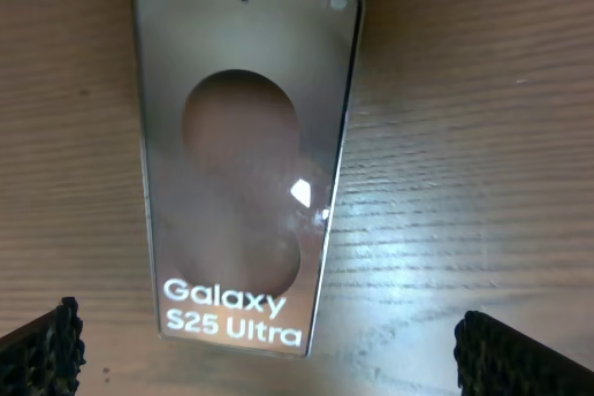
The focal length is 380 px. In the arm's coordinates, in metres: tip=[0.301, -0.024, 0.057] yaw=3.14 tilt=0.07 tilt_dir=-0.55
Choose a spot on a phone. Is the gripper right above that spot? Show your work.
Phone: at (248, 53)
Where the gripper would land: (288, 220)
Gap right in the image ~ -0.014 m
Gap up in the image ~ 0.063 m
Image right, in the arm's axes = (cos(yaw), sin(yaw)) = (cos(3.14), sin(3.14)) = (-1.000, 0.002)
Image up, in the arm's axes = (-sin(yaw), cos(yaw)) = (-0.002, -1.000)
Move = gap right * image right + gap up * image up = -0.014 * (-1.000, 0.002) + 0.063 * (-0.002, -1.000) = (0.014, -0.063) m
Goal = tip + move = (0.301, -0.024) + (0.014, -0.063) = (0.315, -0.087) m
Distance to move = sqrt(0.014**2 + (-0.063)**2) = 0.065 m
Lined up (within 0.02 m)? 0.065 >= 0.02, so no
